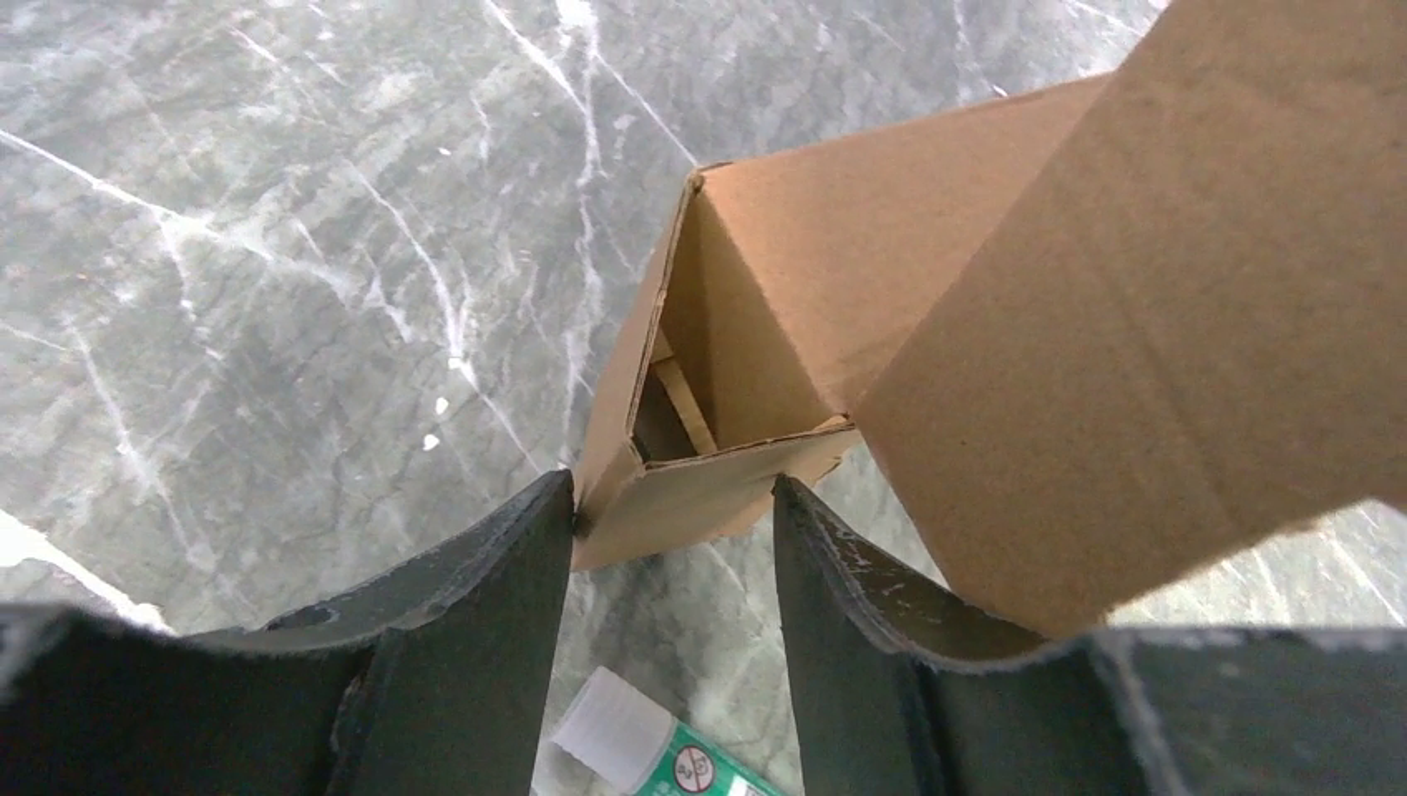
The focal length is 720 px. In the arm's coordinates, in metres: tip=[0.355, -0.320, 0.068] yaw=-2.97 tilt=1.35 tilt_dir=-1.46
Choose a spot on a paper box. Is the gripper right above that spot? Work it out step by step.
Paper box: pixel (1062, 281)
Going straight down, the gripper lands at: (670, 489)
Error right in the picture ≈ 0.023 m
Error up in the picture ≈ -0.005 m, after correcting for the viewing angle (in raw pixels, the point is above the landing spot)
Picture right, in the arm's axes = (cos(yaw), sin(yaw)) = (cos(-2.97), sin(-2.97)) = (-0.985, -0.171)
Picture up, in the arm's axes = (-sin(yaw), cos(yaw)) = (0.171, -0.985)
Move = error right · picture right + error up · picture up = 0.023 · (-0.985, -0.171) + (-0.005) · (0.171, -0.985) = (-0.024, 0.001) m
Goal = tip + move = (0.355, -0.320) + (-0.024, 0.001) = (0.331, -0.319) m
Length of the move = √((-0.024)² + 0.001²) = 0.024 m
Lined up (within 0.02 m)? 0.024 ≥ 0.02, so no
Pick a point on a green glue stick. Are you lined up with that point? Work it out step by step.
Green glue stick: pixel (642, 750)
Going straight down, the gripper lands at: (670, 489)
Error right in the picture ≈ 0.002 m
Error up in the picture ≈ -0.049 m
Picture right, in the arm's axes = (cos(yaw), sin(yaw)) = (cos(-2.97), sin(-2.97)) = (-0.985, -0.171)
Picture up, in the arm's axes = (-sin(yaw), cos(yaw)) = (0.171, -0.985)
Move = error right · picture right + error up · picture up = 0.002 · (-0.985, -0.171) + (-0.049) · (0.171, -0.985) = (-0.010, 0.048) m
Goal = tip + move = (0.355, -0.320) + (-0.010, 0.048) = (0.345, -0.272) m
Length of the move = √((-0.010)² + 0.048²) = 0.049 m
Lined up (within 0.02 m)? 0.049 ≥ 0.02, so no
